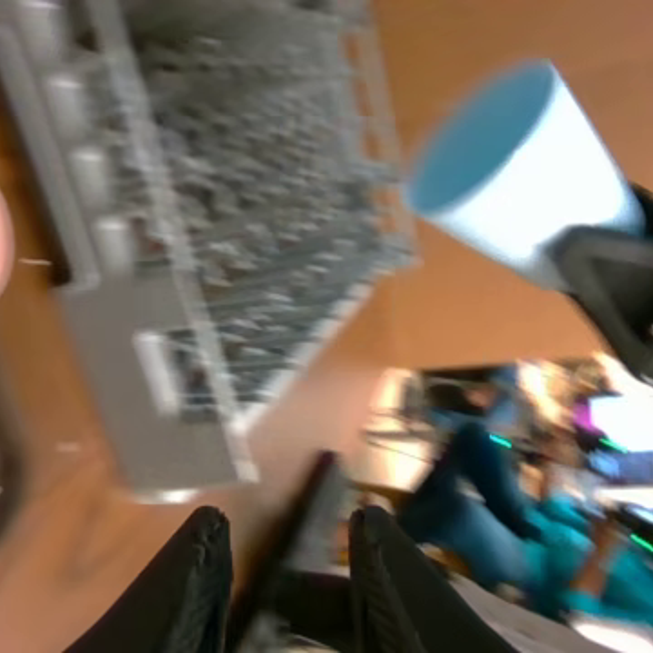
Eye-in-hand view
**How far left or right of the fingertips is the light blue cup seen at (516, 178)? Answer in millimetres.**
86 millimetres to the right.

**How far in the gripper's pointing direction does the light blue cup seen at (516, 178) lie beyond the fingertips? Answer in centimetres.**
15 centimetres.

